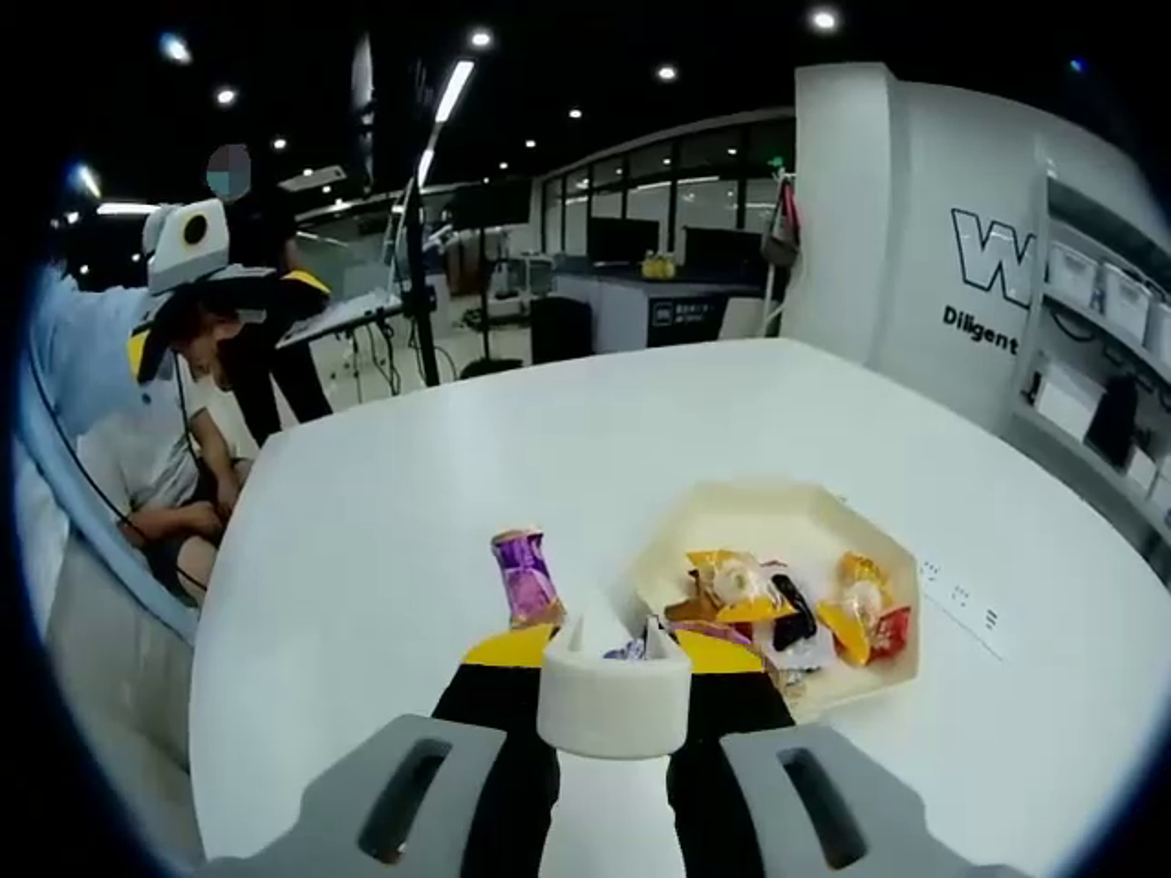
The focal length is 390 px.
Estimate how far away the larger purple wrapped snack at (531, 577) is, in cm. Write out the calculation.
Physical size: about 3.1 cm
Edge pixels: (504, 585), (549, 573)
Size in pixels = sqrt((549 - 504)^2 + (585 - 573)^2) = 47 px
Depth = focal length * physical size / size in pixels = 390 * 3.1 / 47 = 25.7 cm
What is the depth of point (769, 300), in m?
2.253
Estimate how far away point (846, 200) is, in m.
1.600
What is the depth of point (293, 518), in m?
0.294
